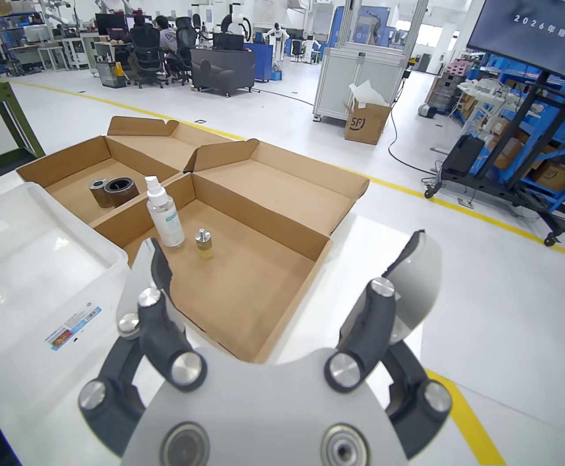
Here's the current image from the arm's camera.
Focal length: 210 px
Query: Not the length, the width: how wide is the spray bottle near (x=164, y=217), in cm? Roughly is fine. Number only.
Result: 4
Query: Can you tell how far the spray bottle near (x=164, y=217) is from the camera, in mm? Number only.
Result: 333
